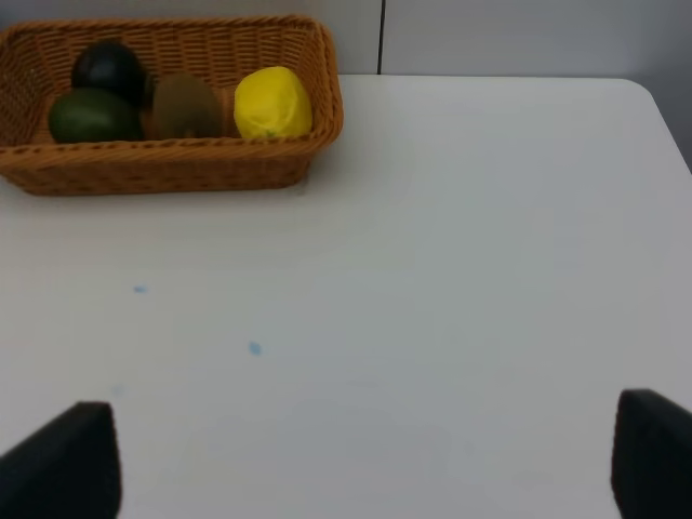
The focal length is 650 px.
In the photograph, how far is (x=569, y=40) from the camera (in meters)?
0.58

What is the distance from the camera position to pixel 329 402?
377 mm

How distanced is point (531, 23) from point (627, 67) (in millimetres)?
107

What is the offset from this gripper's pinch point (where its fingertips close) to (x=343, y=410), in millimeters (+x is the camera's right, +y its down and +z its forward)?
(-5, 54, 254)

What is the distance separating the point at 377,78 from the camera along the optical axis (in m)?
0.60

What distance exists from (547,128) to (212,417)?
368 mm

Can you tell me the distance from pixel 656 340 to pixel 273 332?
0.24 meters

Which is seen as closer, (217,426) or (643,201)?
(217,426)

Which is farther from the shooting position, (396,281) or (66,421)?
(396,281)

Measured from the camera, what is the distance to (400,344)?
0.41 metres

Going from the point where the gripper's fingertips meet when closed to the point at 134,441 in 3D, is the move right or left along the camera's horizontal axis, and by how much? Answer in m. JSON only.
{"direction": "left", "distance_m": 0.120}

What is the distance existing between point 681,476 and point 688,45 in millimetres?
590

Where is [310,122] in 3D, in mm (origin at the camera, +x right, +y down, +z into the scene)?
(-25, -105, 488)

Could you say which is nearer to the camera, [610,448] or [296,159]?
[610,448]

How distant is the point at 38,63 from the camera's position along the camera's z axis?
53.7 cm

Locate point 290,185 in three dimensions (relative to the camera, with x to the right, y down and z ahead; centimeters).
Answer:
(-4.1, -6.0, 49.7)

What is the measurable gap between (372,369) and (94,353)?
6.62 inches

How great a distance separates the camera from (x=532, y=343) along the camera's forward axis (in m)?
0.41

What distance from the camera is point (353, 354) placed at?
0.40 meters

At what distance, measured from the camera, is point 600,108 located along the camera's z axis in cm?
57.4

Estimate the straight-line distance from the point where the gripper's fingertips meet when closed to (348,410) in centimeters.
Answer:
26.0

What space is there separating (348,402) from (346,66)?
340mm

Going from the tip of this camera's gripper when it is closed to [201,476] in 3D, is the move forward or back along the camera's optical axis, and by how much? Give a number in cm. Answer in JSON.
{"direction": "forward", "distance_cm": 22.7}

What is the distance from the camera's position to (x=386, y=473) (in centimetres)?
35.0

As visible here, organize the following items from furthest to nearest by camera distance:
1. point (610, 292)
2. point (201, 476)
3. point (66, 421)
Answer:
point (610, 292) → point (201, 476) → point (66, 421)

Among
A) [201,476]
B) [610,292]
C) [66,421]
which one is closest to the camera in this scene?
[66,421]

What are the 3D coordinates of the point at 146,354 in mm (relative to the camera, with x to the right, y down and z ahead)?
(-120, 55, 397)
